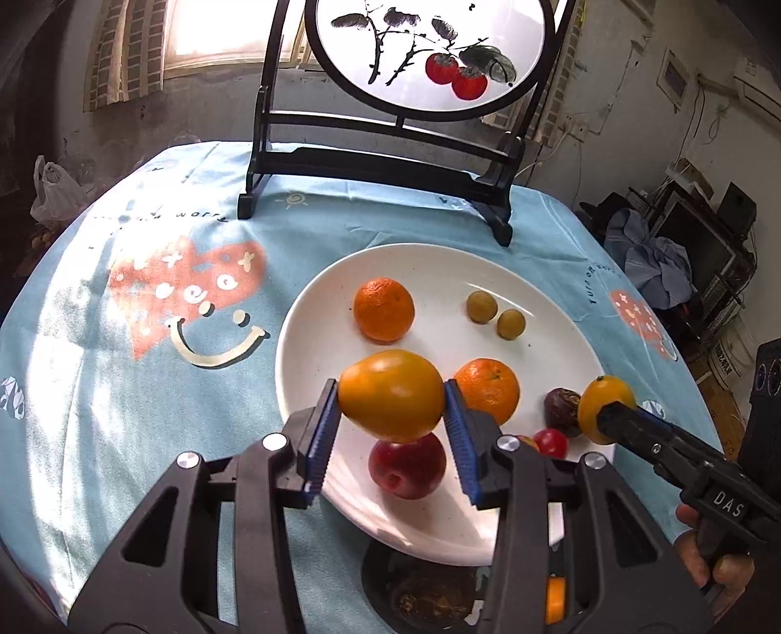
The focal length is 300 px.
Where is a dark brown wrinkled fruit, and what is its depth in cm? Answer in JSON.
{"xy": [562, 401], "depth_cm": 18.9}
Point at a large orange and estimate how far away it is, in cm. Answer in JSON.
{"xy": [489, 386], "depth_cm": 16.9}
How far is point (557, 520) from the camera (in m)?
0.123
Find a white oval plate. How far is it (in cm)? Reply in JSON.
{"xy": [321, 340], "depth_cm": 19.7}
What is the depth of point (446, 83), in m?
0.286
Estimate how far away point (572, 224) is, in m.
0.525
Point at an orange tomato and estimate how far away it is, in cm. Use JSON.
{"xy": [391, 392], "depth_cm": 10.1}
